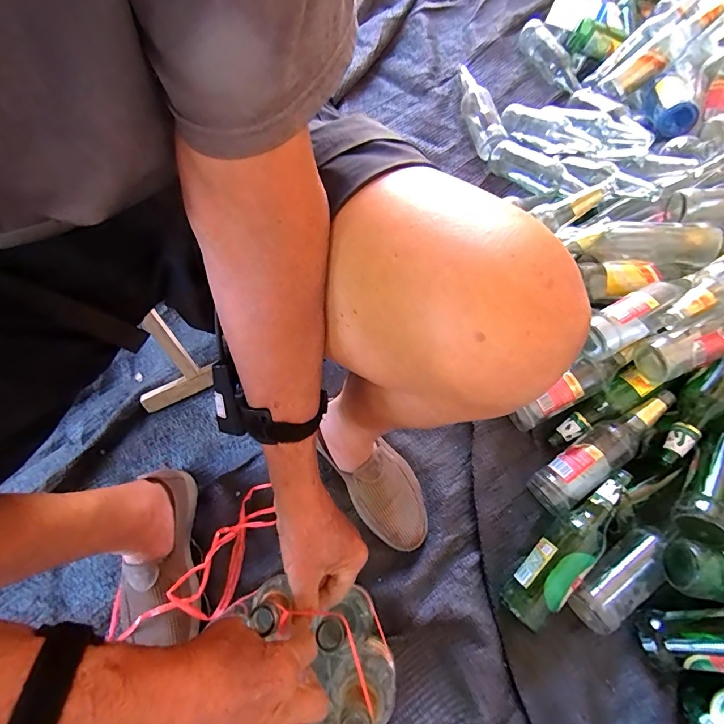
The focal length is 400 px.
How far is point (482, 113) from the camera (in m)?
0.93
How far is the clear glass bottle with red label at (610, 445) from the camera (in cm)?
65.1
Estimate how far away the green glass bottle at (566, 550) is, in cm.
60.1
